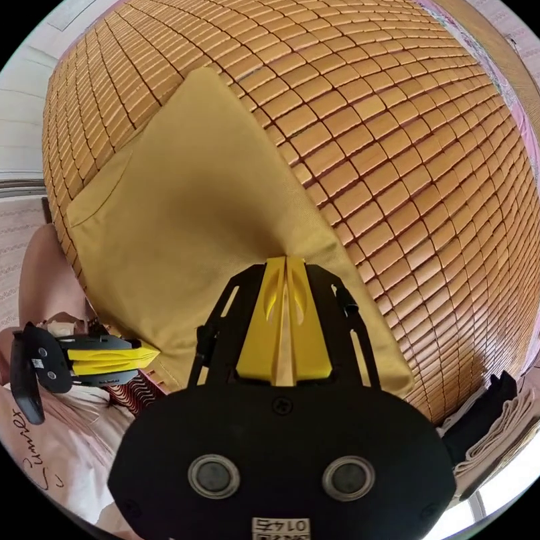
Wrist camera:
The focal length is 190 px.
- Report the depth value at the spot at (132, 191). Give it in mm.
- Roughly 144 mm from the viewpoint.
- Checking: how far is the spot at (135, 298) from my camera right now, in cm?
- Somewhere near 17.3 cm.
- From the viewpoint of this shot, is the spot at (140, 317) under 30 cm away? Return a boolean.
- true
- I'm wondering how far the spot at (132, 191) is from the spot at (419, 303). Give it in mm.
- Approximately 305 mm.
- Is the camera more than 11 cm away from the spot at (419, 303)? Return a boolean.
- true
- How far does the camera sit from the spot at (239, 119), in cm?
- 12.3 cm.
